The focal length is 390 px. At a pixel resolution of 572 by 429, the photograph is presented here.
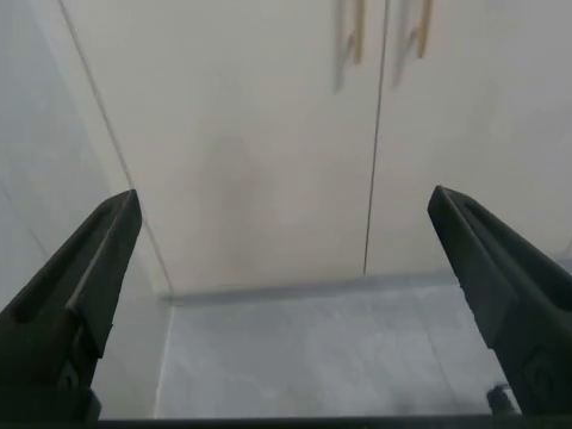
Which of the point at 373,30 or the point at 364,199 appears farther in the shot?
the point at 364,199

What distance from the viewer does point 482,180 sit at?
27.10 inches

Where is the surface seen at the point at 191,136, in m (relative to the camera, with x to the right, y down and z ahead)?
(-0.146, -0.119, 0.586)

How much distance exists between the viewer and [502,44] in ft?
1.809

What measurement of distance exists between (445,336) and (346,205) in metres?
0.389

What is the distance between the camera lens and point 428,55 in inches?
21.59

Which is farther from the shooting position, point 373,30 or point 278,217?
point 278,217

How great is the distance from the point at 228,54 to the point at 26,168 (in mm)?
294

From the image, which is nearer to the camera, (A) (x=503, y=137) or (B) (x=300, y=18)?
(B) (x=300, y=18)

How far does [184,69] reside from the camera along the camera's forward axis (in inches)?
20.73

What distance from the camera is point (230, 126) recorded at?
0.583 m

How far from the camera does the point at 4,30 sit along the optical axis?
0.427 meters

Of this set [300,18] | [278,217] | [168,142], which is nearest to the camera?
[300,18]

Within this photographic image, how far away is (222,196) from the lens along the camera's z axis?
0.655m

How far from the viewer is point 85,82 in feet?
1.725

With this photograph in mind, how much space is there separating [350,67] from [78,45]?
1.216 ft

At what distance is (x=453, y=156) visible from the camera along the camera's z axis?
2.143ft

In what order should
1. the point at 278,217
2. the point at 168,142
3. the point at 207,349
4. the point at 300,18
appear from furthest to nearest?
the point at 207,349 > the point at 278,217 > the point at 168,142 > the point at 300,18

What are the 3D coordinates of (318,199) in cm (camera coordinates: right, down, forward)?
(5.4, -2.6, 67.8)

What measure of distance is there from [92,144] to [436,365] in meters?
0.761

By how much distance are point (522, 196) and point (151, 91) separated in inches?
25.75

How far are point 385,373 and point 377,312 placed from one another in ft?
0.455

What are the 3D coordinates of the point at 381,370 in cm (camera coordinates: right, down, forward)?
(19.1, 31.3, 79.0)
